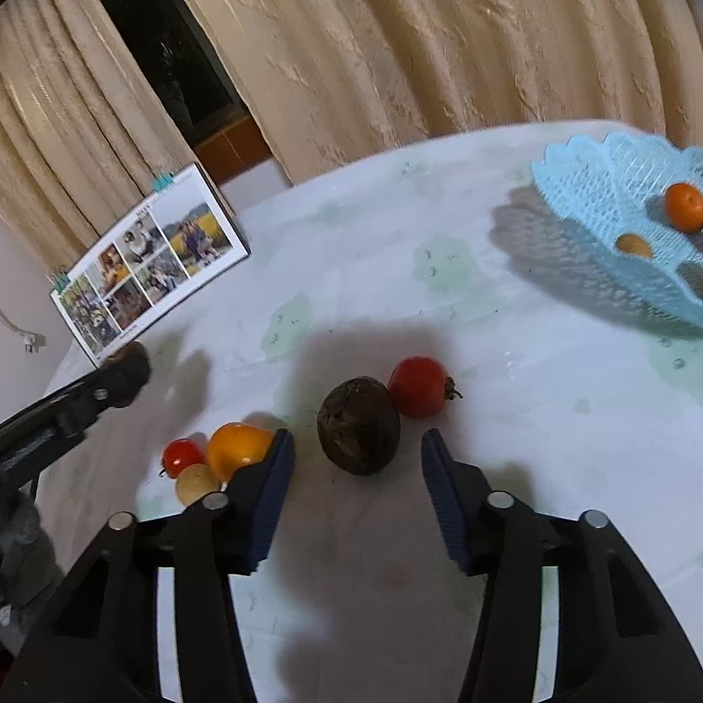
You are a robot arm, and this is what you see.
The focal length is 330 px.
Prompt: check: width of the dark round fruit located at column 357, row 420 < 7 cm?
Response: Yes.

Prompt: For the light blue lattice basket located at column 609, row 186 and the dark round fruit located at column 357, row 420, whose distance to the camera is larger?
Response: light blue lattice basket

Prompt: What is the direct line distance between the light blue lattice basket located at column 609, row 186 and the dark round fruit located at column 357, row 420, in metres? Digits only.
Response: 0.256

